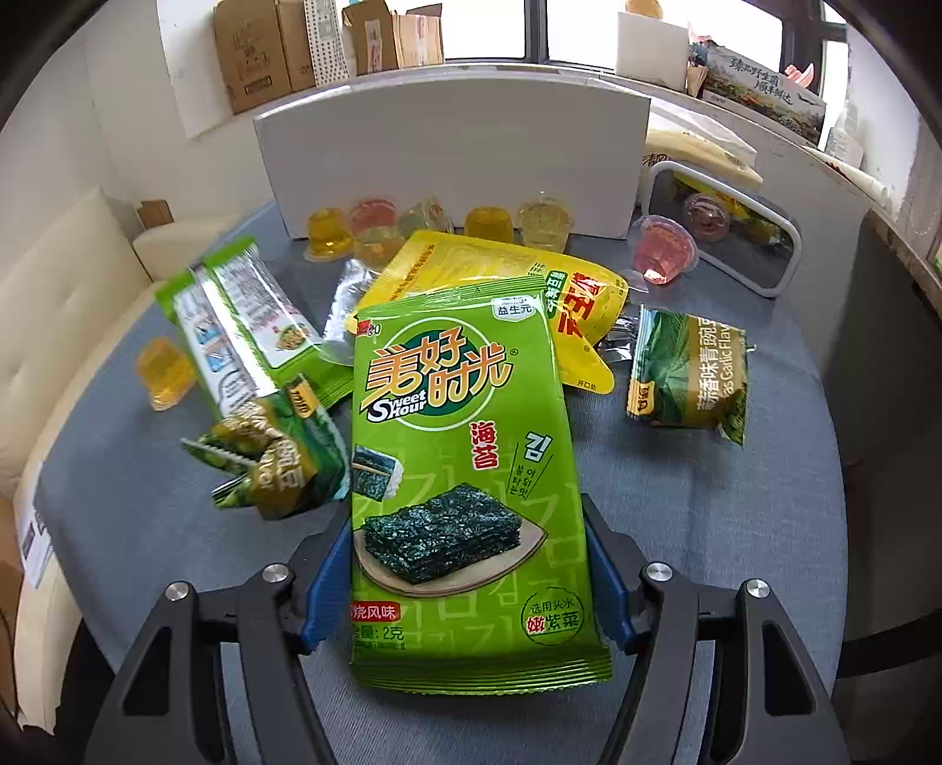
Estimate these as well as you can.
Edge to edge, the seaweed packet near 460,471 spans 2.6 inches.
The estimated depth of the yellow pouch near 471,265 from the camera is 7.0 inches.
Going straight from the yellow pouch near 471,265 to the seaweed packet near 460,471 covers 4.6 inches.
